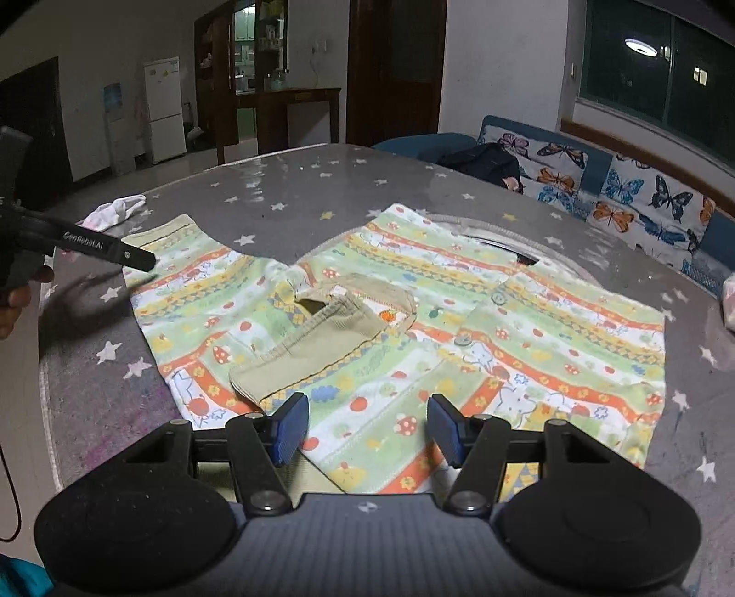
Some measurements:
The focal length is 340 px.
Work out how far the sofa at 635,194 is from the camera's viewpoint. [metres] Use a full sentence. The sofa at 635,194 lies at roughly 1.179 m from the camera.
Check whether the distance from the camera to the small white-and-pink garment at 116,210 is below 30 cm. No
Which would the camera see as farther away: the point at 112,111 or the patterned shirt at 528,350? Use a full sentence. Between the point at 112,111 and the patterned shirt at 528,350, the more distant from the lens is the point at 112,111.
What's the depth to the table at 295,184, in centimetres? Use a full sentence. The table at 295,184 lies at roughly 49.8 cm from the camera.
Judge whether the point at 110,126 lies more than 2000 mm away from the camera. Yes
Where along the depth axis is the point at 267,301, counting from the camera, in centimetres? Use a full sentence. The camera is separated from the point at 267,301 by 23.5 cm.
